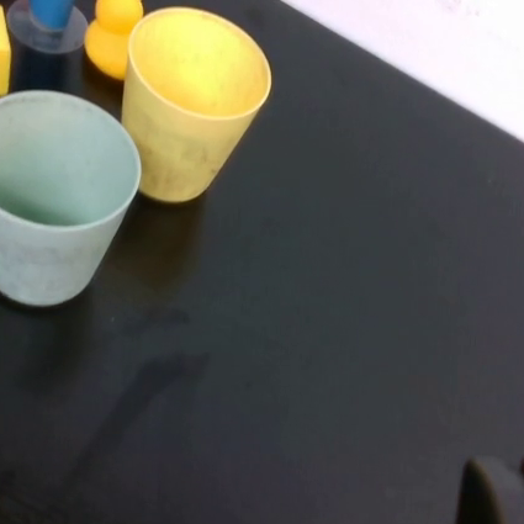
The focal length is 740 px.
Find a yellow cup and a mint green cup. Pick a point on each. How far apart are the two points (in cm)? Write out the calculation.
Yellow cup: at (197, 79), depth ≈ 49.0 cm
Mint green cup: at (49, 165), depth ≈ 42.1 cm
Difference in the image plane ≈ 10.8 cm
Depth difference = 49.0 − 42.1 = 6.9 cm
Distance = √(difference in the image plane² + depth difference²) = √(10.8² + 6.9²) = 12.8 cm
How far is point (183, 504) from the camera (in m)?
0.386
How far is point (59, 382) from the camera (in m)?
0.396
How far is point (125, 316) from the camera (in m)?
0.430
